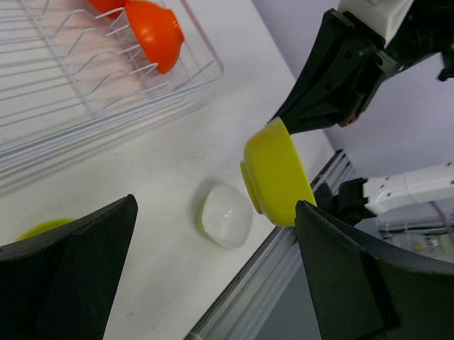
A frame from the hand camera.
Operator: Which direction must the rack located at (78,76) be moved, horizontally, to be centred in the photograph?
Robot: Right.
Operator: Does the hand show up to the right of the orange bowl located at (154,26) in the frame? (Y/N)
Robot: Y.
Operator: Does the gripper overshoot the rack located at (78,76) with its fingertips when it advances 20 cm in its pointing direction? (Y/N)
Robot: N.
